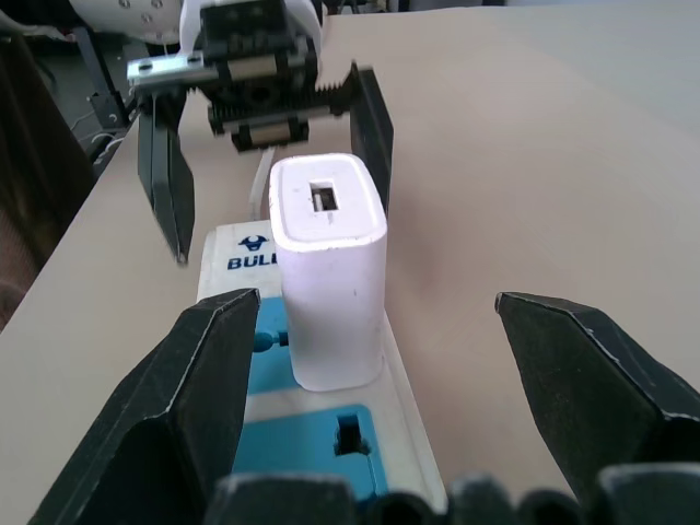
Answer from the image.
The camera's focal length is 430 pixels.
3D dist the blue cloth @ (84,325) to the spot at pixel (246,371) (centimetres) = not in view
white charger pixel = (325,269)
